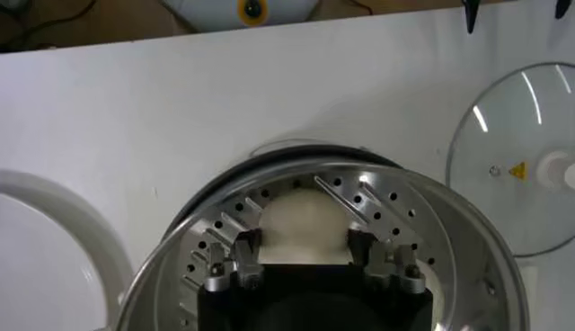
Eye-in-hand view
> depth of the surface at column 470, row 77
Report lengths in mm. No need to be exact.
418
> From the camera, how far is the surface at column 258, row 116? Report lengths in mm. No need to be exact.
389
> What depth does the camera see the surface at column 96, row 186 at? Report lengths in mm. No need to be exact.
377
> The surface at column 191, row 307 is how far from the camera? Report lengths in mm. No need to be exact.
264
